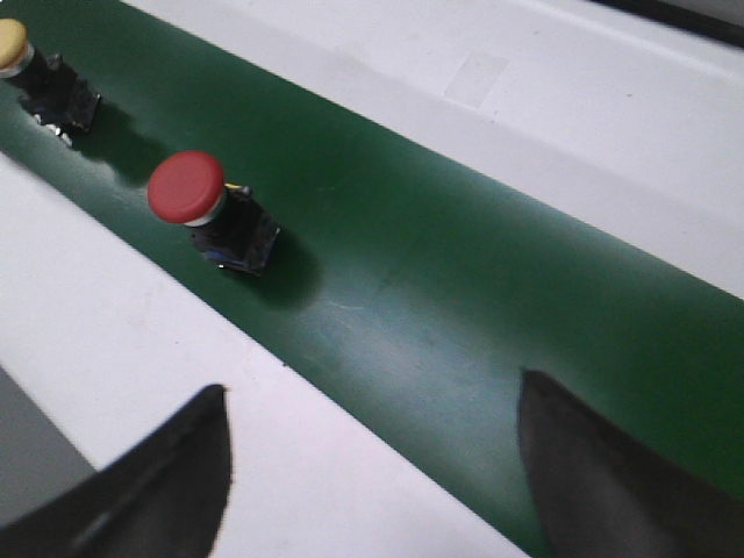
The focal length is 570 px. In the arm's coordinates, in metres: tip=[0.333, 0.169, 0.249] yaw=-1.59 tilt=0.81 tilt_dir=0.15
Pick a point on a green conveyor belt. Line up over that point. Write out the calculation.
Green conveyor belt: at (420, 281)
Going straight down, the gripper lands at: (446, 483)
Offset right in the image ~ -0.006 m
Offset up in the image ~ 0.099 m
Image right, in the arm's axes = (cos(yaw), sin(yaw)) = (cos(-1.59), sin(-1.59)) = (-0.019, -1.000)
Image up, in the arm's axes = (-sin(yaw), cos(yaw)) = (1.000, -0.019)
Move = offset right * image right + offset up * image up = -0.006 * (-0.019, -1.000) + 0.099 * (1.000, -0.019) = (0.099, 0.004) m
Goal = tip + move = (0.333, 0.169) + (0.099, 0.004) = (0.432, 0.173) m
Length of the move = sqrt(0.099**2 + 0.004**2) = 0.099 m
Lined up before the move (within 0.02 m)? 0.099 >= 0.02, so no
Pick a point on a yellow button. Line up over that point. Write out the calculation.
Yellow button: at (16, 29)
Going straight down, the gripper lands at: (446, 483)
Offset right in the image ~ -0.237 m
Offset up in the image ~ 0.261 m
Image right, in the arm's axes = (cos(yaw), sin(yaw)) = (cos(-1.59), sin(-1.59)) = (-0.019, -1.000)
Image up, in the arm's axes = (-sin(yaw), cos(yaw)) = (1.000, -0.019)
Move = offset right * image right + offset up * image up = -0.237 * (-0.019, -1.000) + 0.261 * (1.000, -0.019) = (0.266, 0.232) m
Goal = tip + move = (0.333, 0.169) + (0.266, 0.232) = (0.599, 0.401) m
Length of the move = sqrt(0.266**2 + 0.232**2) = 0.353 m
Lined up before the move (within 0.02 m)? 0.353 >= 0.02, so no
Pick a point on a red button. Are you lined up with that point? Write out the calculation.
Red button: at (187, 185)
Going straight down, the gripper lands at: (446, 483)
Offset right in the image ~ -0.101 m
Offset up in the image ~ 0.124 m
Image right, in the arm's axes = (cos(yaw), sin(yaw)) = (cos(-1.59), sin(-1.59)) = (-0.019, -1.000)
Image up, in the arm's axes = (-sin(yaw), cos(yaw)) = (1.000, -0.019)
Move = offset right * image right + offset up * image up = -0.101 * (-0.019, -1.000) + 0.124 * (1.000, -0.019) = (0.126, 0.099) m
Goal = tip + move = (0.333, 0.169) + (0.126, 0.099) = (0.459, 0.268) m
Length of the move = sqrt(0.126**2 + 0.099**2) = 0.160 m
Lined up (within 0.02 m)? 0.160 >= 0.02, so no
